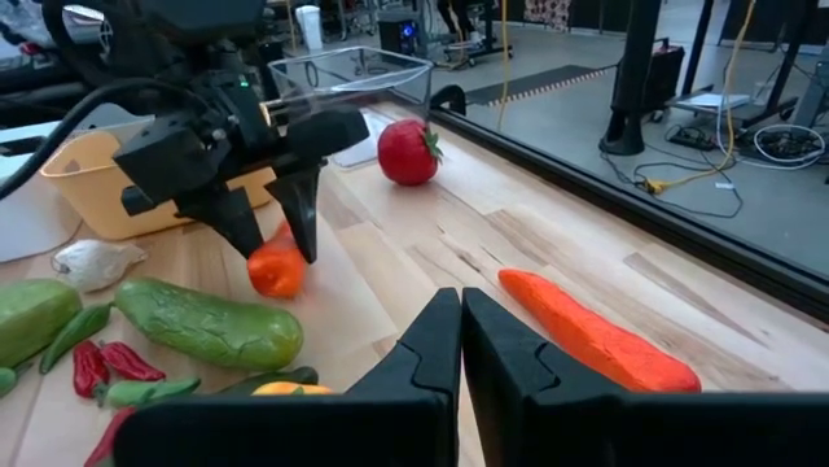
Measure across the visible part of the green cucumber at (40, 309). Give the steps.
True size ≈ 5.0 cm
Edges: (40, 279), (40, 349)
Size in the image = 349 - 279 = 70 px
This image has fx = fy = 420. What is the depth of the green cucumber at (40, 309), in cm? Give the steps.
Distance = focal length × true size / size in the image = 420 × 5.0 / 70 = 30.0 cm
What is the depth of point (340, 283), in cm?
33.3
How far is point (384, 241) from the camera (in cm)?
37.8
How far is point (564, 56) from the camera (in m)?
4.967
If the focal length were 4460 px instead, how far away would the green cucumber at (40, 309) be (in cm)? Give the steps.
Distance = focal length × true size / size in the image = 4460 × 5.0 / 70 = 318.6 cm
